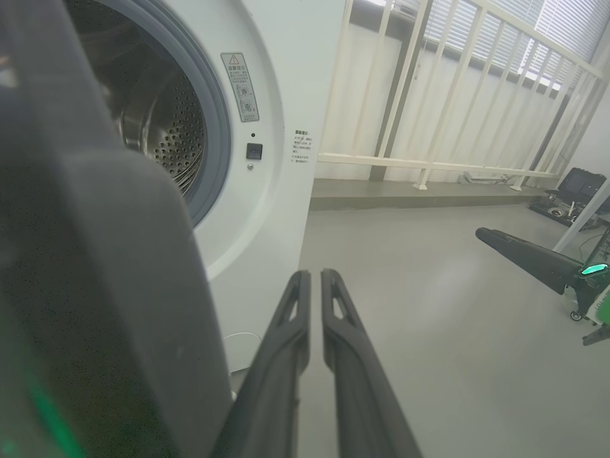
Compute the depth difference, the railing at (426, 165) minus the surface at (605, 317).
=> Around 5.2ft.
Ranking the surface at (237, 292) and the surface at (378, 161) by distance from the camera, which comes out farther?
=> The surface at (378, 161).
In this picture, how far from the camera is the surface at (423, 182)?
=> Around 6.0ft.
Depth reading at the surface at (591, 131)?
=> Around 7.0ft.
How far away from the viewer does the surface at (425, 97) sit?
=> Around 5.3ft.
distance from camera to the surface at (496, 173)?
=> Around 6.9ft.
